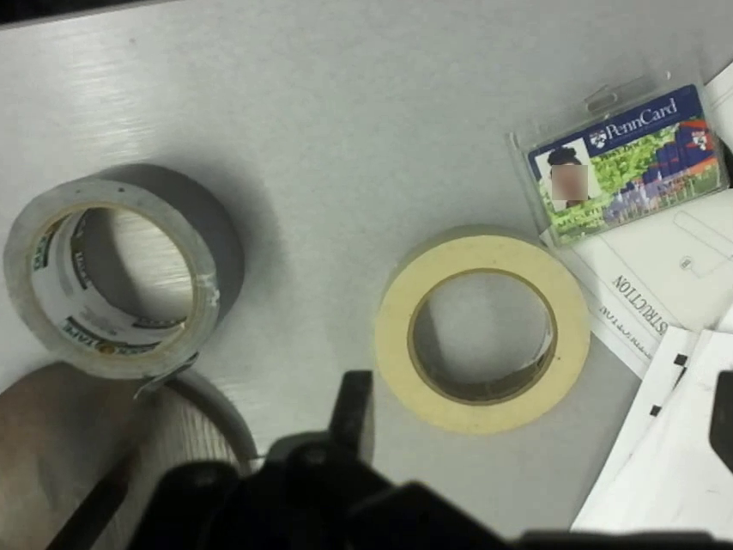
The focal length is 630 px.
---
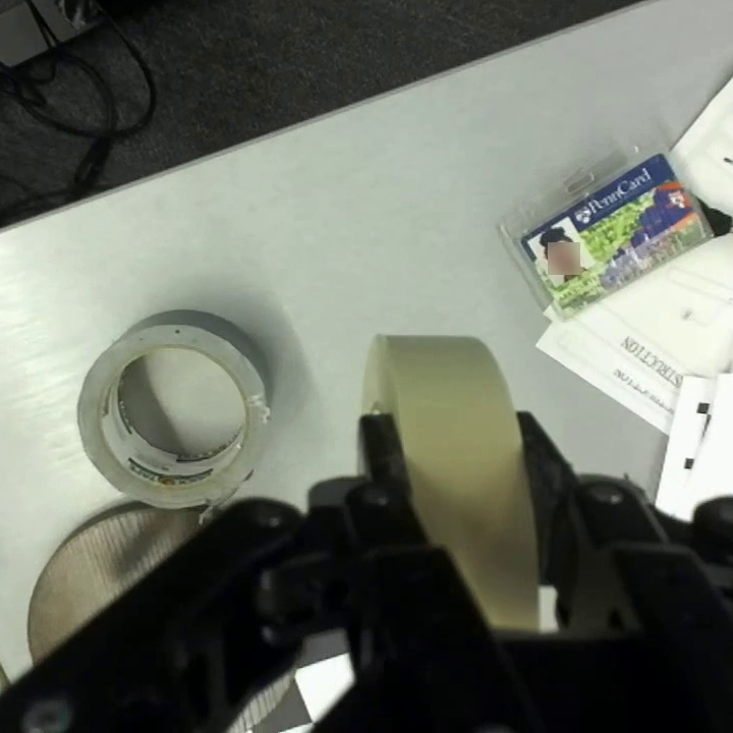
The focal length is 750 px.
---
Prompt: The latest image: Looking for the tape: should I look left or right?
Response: left

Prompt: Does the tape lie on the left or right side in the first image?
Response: right

